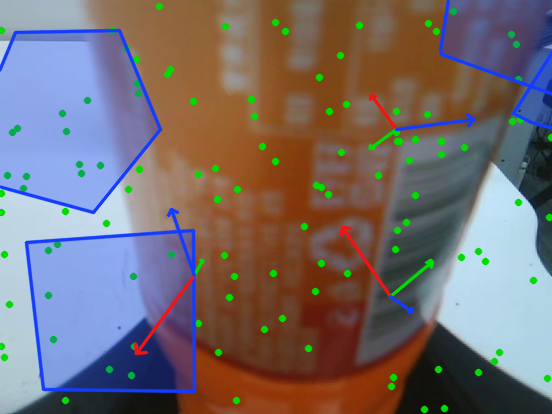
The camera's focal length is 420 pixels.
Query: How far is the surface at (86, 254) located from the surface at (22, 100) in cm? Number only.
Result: 25.2
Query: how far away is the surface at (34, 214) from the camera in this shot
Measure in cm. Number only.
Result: 27.4
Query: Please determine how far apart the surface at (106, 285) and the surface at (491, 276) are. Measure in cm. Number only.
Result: 21.1
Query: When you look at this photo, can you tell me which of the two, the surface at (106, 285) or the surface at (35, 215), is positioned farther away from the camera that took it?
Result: surface at (35, 215)
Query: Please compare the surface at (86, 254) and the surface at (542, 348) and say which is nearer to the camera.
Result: surface at (542, 348)
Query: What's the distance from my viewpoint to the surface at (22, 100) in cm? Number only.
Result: 41.6
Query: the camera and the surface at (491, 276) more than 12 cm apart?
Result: yes
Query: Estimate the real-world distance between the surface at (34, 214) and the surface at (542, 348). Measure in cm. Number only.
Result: 29.6
